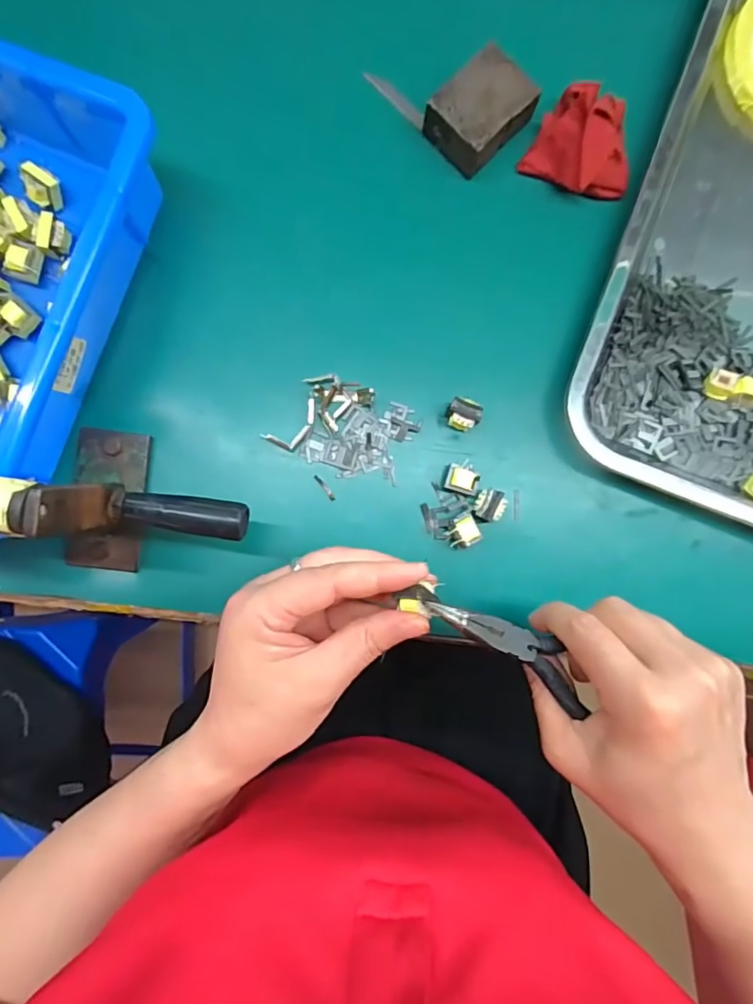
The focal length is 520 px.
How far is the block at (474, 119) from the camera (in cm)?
31.2
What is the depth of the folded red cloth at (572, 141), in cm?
32.0
